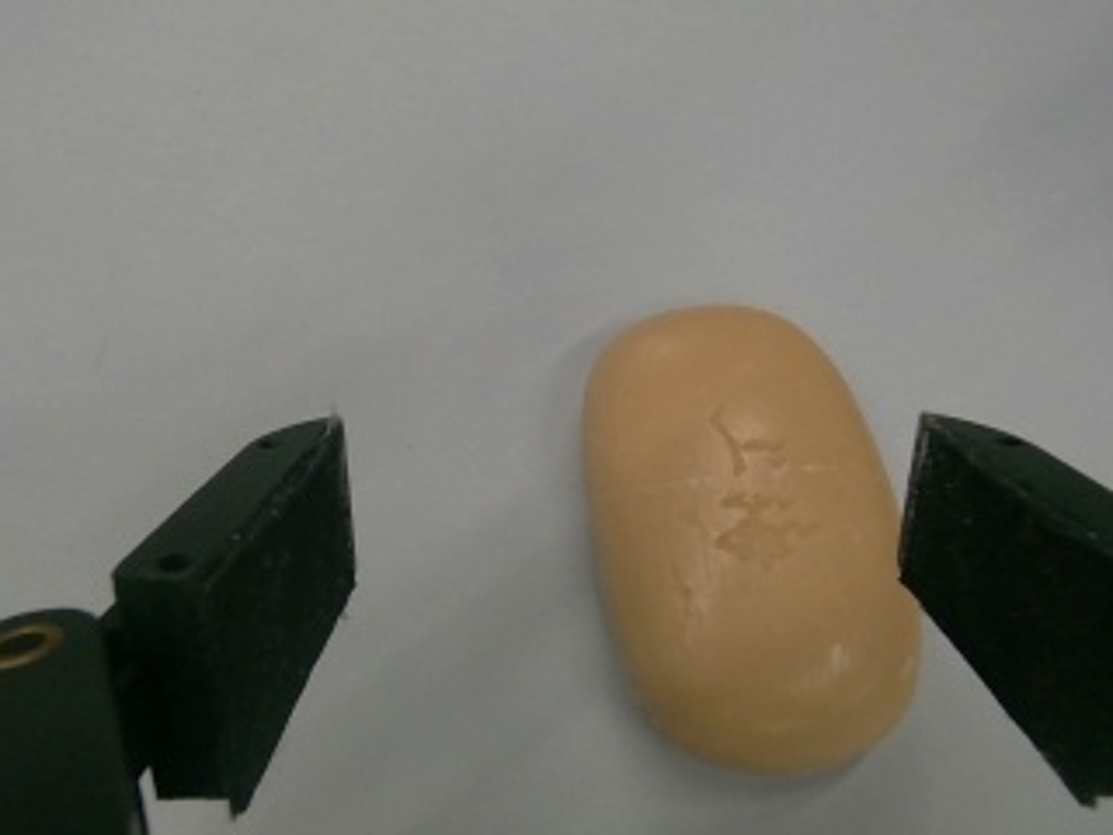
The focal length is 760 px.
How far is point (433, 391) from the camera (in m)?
0.174
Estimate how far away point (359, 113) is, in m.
0.214
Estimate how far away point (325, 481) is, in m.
0.088
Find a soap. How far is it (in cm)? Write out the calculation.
Pixel: (753, 537)
Edges: (697, 306), (795, 772)
Size in the image = sqrt((795 - 697)**2 + (772 - 306)**2) = 476 px
Real size ~ 8.9 cm
Distance from the camera = focal length * real size / size in the image = 760 * 8.9 / 476 = 14.2 cm
